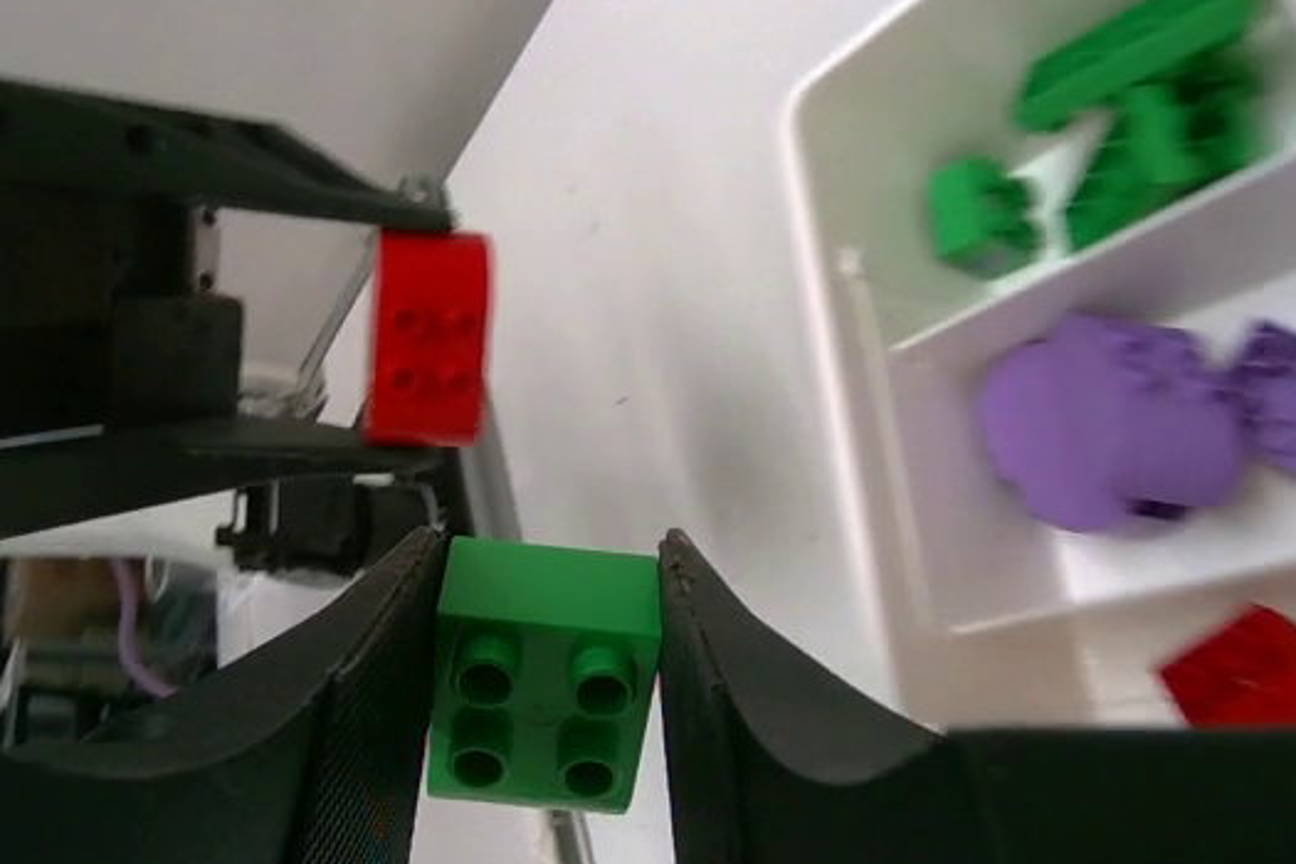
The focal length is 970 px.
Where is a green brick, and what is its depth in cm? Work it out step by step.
Location: (544, 670)
Endpoints: (530, 805), (557, 549)
Span in the image = sqrt((557 - 530)^2 + (805 - 549)^2) = 257 px
True span ≈ 3.7 cm
Depth = focal length * true span / span in the image = 970 * 3.7 / 257 = 14.0 cm
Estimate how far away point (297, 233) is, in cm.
86.3
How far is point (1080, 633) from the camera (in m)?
0.300
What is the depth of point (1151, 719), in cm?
28.2
